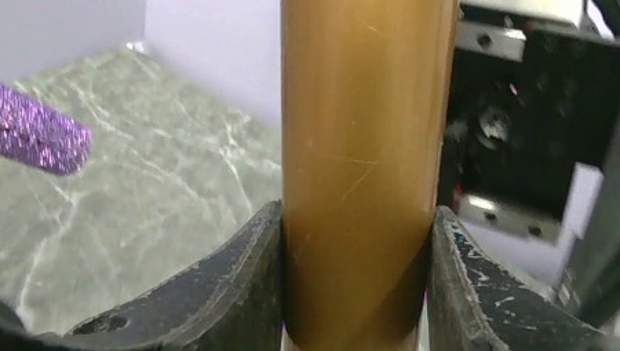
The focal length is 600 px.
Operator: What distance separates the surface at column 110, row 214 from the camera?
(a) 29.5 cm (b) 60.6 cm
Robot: b
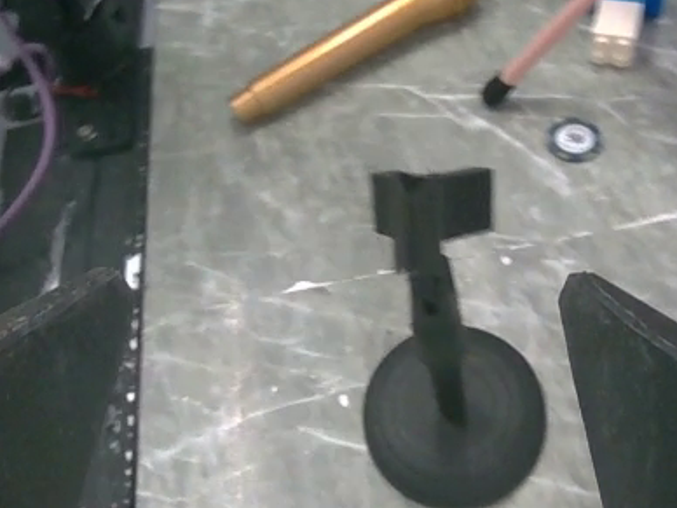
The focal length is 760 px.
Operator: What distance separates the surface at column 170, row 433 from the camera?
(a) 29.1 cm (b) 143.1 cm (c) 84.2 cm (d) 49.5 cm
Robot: d
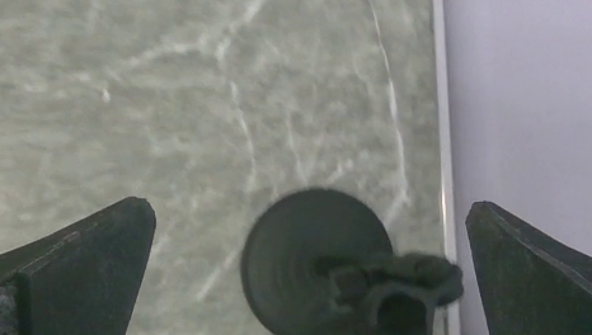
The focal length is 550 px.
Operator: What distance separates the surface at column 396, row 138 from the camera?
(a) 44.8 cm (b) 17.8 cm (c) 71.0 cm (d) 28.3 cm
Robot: a
